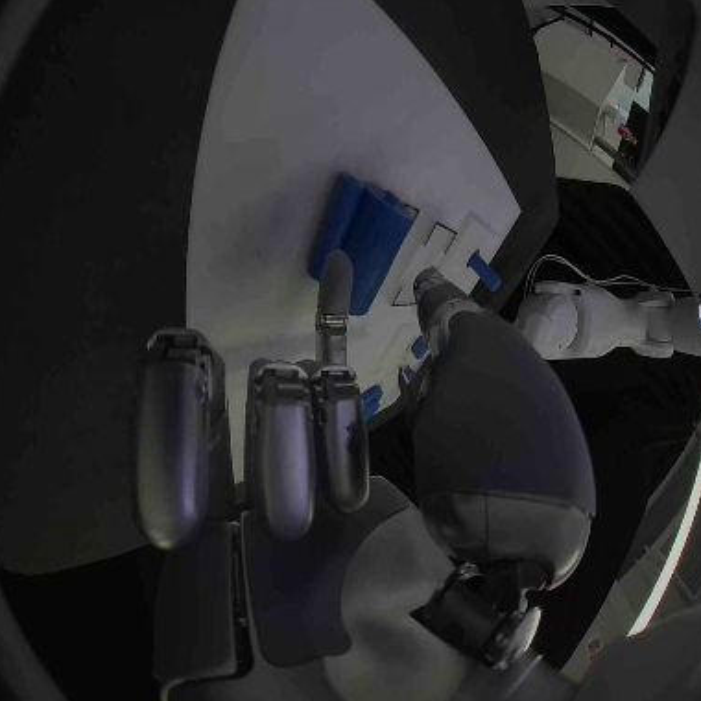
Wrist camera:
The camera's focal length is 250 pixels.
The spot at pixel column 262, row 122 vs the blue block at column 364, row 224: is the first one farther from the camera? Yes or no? No
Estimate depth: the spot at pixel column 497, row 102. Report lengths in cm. 13.4 cm
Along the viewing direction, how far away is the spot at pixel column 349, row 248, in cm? 13.1 cm
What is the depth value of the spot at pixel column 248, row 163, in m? 0.090 m
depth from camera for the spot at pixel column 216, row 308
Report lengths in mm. 126 mm
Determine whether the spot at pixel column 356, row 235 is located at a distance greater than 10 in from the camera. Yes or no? No
